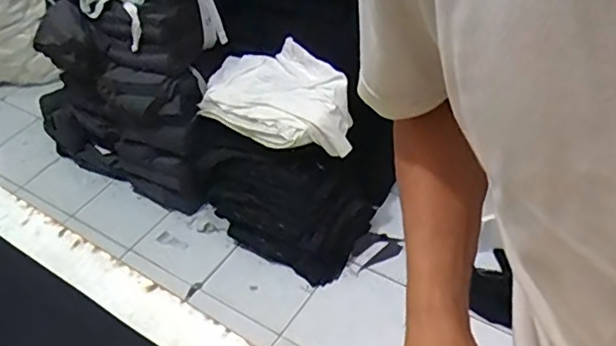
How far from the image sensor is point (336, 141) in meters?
1.59

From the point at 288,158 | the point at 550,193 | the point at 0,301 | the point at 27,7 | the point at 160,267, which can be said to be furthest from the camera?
the point at 27,7

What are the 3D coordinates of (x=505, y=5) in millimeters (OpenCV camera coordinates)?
(91, -77, 270)

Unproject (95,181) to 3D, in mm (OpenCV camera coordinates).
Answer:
(-735, 30, 2025)

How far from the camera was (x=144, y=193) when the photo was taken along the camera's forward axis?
2004mm

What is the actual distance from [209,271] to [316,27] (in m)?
0.78

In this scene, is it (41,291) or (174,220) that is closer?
(41,291)

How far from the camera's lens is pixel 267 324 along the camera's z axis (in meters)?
1.56

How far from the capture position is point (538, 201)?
298 millimetres

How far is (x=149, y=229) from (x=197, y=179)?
0.846ft

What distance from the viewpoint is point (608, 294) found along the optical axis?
0.29 metres

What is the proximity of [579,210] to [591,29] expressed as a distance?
0.09 metres

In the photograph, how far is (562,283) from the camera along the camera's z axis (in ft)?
1.04

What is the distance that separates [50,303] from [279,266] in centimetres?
108.6

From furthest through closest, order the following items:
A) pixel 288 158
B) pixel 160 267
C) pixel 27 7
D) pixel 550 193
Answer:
1. pixel 27 7
2. pixel 160 267
3. pixel 288 158
4. pixel 550 193

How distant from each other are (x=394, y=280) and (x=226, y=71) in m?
0.79

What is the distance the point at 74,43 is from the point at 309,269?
3.071 ft

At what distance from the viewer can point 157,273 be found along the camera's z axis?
5.715 ft

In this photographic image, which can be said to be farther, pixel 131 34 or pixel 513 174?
pixel 131 34

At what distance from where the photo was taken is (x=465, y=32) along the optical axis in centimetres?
29.3

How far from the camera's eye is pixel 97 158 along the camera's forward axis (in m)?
2.00

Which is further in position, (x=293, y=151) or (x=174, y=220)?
(x=174, y=220)

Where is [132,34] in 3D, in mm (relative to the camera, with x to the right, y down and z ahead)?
(-498, -393, 1659)
